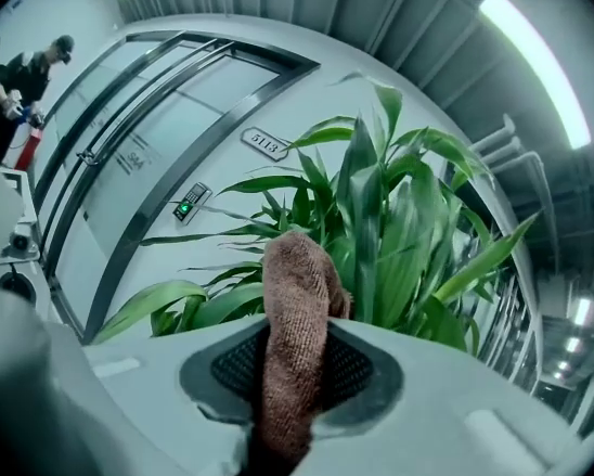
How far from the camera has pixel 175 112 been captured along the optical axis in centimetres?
74.6

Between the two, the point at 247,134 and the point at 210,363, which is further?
the point at 247,134

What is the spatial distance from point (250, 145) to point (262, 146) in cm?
5.9

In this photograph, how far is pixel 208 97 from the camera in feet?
2.56

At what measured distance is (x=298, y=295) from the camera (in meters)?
0.08

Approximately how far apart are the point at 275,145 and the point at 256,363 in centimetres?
82.7

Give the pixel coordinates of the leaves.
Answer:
[385,251]

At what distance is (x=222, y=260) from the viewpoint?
0.62 metres

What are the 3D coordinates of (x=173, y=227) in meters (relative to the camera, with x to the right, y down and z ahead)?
(-0.547, -0.045, 0.625)

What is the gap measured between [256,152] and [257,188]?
1.762 feet

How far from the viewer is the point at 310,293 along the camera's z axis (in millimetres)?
78

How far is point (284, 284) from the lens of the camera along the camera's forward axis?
0.269 feet

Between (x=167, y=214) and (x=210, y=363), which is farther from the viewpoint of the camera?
(x=167, y=214)

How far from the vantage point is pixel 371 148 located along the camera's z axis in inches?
6.58

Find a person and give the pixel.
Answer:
[24, 75]

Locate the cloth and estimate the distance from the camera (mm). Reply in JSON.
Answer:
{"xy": [295, 292], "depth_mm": 78}

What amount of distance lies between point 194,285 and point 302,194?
24.4 centimetres

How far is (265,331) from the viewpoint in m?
0.08

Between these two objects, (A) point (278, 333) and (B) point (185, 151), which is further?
(B) point (185, 151)

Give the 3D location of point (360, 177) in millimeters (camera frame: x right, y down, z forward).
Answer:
(53, -50, 125)
